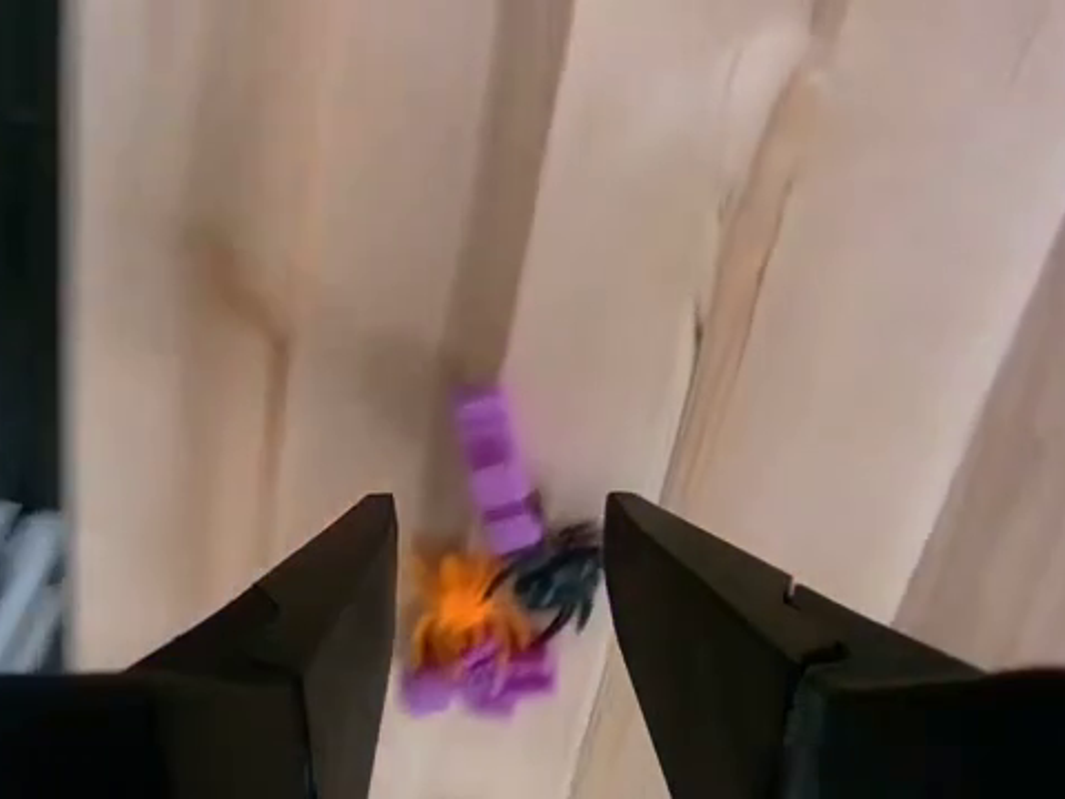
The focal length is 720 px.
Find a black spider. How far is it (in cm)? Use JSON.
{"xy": [553, 573], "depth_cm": 14.4}
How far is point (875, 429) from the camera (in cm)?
13.0
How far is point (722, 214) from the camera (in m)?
0.124
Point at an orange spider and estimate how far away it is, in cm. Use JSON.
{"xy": [469, 618], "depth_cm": 14.7}
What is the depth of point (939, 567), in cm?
13.5
